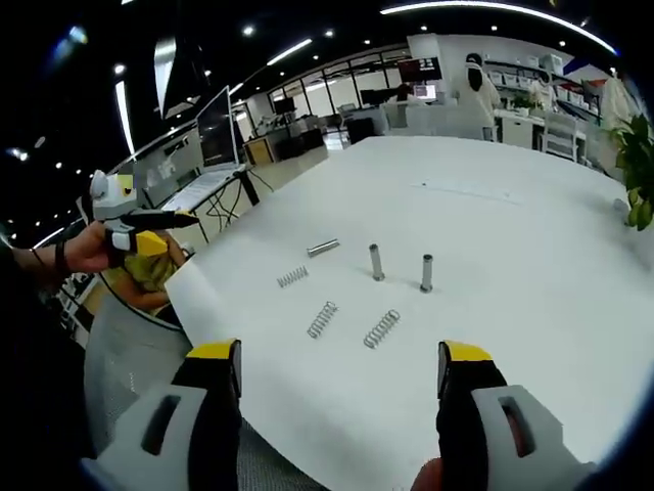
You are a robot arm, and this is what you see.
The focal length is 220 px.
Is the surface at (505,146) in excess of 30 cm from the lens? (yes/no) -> yes
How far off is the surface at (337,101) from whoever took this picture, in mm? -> Its depth is about 4811 mm.
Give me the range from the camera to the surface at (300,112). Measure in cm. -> It's about 507.5 cm away.
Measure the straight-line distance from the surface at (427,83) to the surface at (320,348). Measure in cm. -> I'd say 351.9 cm.
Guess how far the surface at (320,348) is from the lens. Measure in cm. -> Somewhere near 24.6 cm.
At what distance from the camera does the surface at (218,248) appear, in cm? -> It's about 52.6 cm away.
